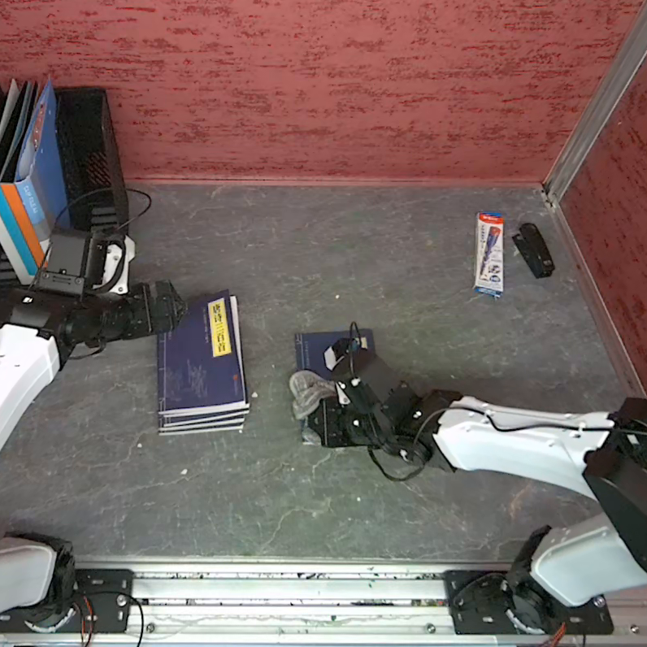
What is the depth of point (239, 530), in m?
0.81
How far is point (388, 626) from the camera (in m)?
0.75
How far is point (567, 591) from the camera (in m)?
0.62
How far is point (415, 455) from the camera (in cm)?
64.6
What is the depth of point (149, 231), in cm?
116.2
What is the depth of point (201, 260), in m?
1.11
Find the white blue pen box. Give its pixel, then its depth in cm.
(488, 224), 115.5 cm
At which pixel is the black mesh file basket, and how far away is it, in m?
(99, 183), 1.158 m
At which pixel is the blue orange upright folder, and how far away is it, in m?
(43, 175), 0.836 m
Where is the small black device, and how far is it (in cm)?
(528, 241), 109.7 cm
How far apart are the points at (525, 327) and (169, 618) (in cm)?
72.6
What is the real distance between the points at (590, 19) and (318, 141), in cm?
50.2
